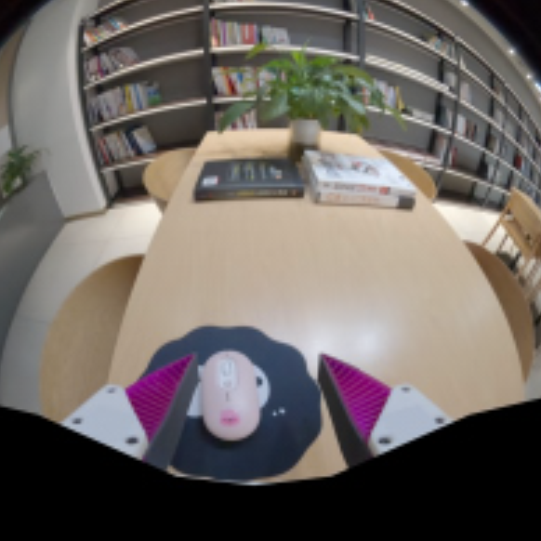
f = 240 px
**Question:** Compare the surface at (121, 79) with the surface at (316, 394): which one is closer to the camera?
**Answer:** Between the surface at (121, 79) and the surface at (316, 394), the one that comes first in depth is the surface at (316, 394).

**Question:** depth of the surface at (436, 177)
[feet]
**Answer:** The scene depth at the surface at (436, 177) is 7.2 feet.

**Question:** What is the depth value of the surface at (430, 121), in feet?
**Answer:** The surface at (430, 121) sits 5.2 feet from the camera.

